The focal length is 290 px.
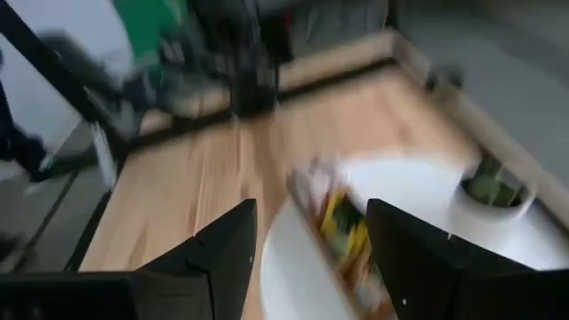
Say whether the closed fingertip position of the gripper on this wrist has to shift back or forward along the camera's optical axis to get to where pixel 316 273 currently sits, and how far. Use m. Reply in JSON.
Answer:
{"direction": "forward", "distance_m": 0.280}

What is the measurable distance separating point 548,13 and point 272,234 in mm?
2679

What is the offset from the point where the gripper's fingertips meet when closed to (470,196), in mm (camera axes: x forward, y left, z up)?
(217, -197, -21)

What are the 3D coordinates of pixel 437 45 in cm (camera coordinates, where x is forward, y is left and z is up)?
(215.9, -112.4, 87.1)

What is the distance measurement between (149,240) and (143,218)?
6.4cm

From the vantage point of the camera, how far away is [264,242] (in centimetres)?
44.7

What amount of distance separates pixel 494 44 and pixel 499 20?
36.2 cm

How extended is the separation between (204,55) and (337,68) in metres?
0.398

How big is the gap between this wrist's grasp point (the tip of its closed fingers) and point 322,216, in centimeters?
28.2

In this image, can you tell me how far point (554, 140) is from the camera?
131.5cm

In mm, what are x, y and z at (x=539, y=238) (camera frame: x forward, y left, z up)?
(337, -296, -92)

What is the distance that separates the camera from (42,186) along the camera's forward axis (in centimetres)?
77.2

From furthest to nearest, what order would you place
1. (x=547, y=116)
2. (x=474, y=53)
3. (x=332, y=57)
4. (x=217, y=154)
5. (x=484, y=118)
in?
(x=474, y=53) → (x=547, y=116) → (x=332, y=57) → (x=217, y=154) → (x=484, y=118)

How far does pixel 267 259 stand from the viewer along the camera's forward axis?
16.78 inches

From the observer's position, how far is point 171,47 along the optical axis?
423 millimetres

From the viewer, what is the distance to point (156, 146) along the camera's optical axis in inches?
29.40

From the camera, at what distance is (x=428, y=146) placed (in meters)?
0.483

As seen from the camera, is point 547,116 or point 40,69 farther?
point 547,116

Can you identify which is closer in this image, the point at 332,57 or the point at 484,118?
the point at 484,118

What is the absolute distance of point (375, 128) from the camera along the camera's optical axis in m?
0.551

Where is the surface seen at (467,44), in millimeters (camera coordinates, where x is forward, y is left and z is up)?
(2050, -1280, 835)

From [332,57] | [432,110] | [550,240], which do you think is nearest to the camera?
[550,240]

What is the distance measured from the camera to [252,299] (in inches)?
15.42

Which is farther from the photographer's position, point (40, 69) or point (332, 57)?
point (332, 57)

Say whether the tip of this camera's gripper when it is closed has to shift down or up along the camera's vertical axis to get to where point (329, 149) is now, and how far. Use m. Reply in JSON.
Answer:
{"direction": "up", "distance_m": 0.040}

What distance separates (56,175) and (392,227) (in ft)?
3.141

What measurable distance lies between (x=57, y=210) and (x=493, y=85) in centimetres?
210.0
